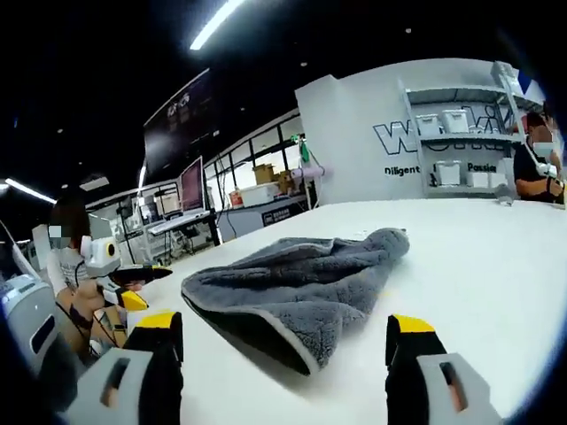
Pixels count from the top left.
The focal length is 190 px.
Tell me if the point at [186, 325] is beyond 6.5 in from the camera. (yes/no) Yes.
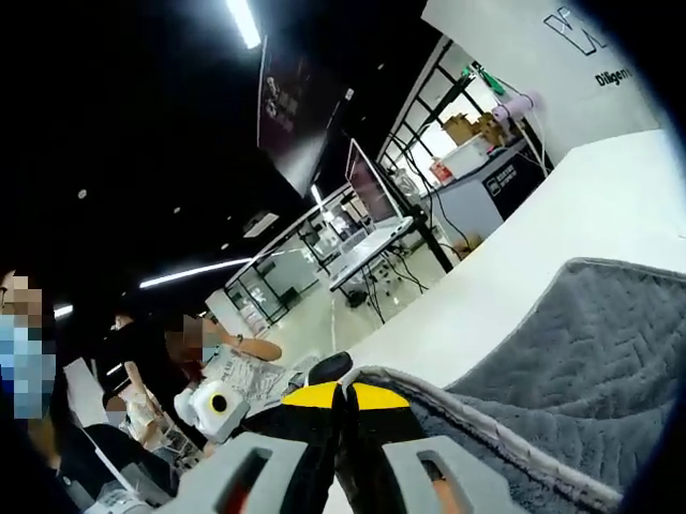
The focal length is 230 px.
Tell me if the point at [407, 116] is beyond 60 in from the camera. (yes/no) Yes.
